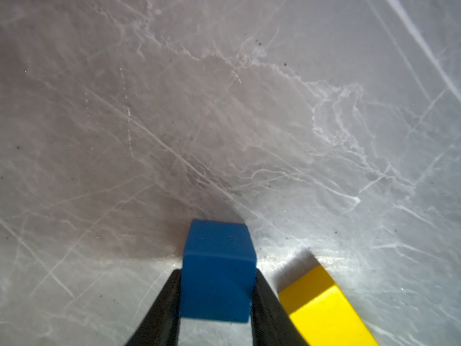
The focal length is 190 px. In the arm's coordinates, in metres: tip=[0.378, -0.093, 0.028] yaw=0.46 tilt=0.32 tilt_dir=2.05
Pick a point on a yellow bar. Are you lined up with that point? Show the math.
Yellow bar: at (323, 306)
Going straight down, the gripper lands at: (214, 281)
Offset right in the image ~ 0.055 m
Offset up in the image ~ -0.014 m
Image right, in the arm's axes = (cos(yaw), sin(yaw)) = (cos(0.46), sin(0.46)) = (0.896, 0.444)
Image up, in the arm's axes = (-sin(yaw), cos(yaw)) = (-0.444, 0.896)
Move = offset right * image right + offset up * image up = 0.055 * (0.896, 0.444) + (-0.014) * (-0.444, 0.896) = (0.055, 0.012) m
New position = tip + move = (0.378, -0.093) + (0.055, 0.012) = (0.433, -0.081) m
Length of the move = sqrt(0.055**2 + 0.012**2) = 0.056 m
Lined up (within 0.02 m)? 0.056 >= 0.02, so no
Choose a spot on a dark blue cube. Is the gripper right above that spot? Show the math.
Dark blue cube: at (218, 270)
Going straight down, the gripper lands at: (214, 281)
Offset right in the image ~ 0.001 m
Offset up in the image ~ 0.015 m
Image right, in the arm's axes = (cos(yaw), sin(yaw)) = (cos(0.46), sin(0.46)) = (0.896, 0.444)
Image up, in the arm's axes = (-sin(yaw), cos(yaw)) = (-0.444, 0.896)
Move = offset right * image right + offset up * image up = 0.001 * (0.896, 0.444) + 0.015 * (-0.444, 0.896) = (-0.006, 0.014) m
New position = tip + move = (0.378, -0.093) + (-0.006, 0.014) = (0.372, -0.079) m
Length of the move = sqrt((-0.006)**2 + 0.014**2) = 0.015 m
Lined up (within 0.02 m)? 0.015 < 0.02, so yes
